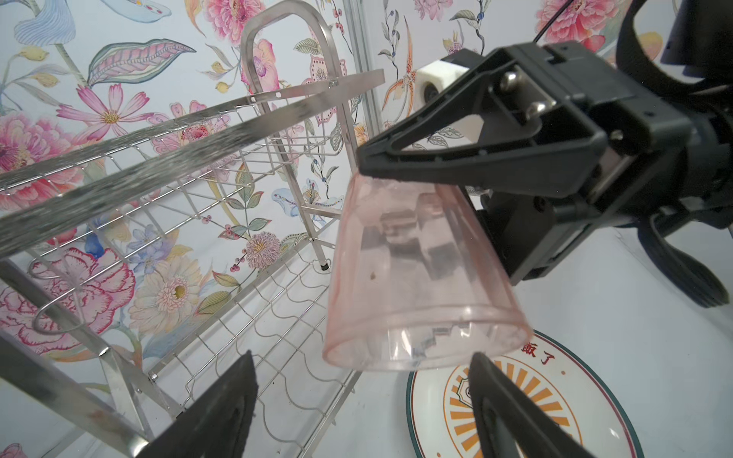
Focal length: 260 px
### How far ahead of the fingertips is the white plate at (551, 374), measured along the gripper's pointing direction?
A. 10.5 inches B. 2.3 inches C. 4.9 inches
C. 4.9 inches

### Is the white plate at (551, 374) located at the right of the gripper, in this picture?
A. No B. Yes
B. Yes

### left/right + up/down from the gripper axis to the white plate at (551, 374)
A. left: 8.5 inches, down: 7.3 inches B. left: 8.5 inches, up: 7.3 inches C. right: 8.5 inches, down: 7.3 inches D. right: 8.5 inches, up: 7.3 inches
C. right: 8.5 inches, down: 7.3 inches

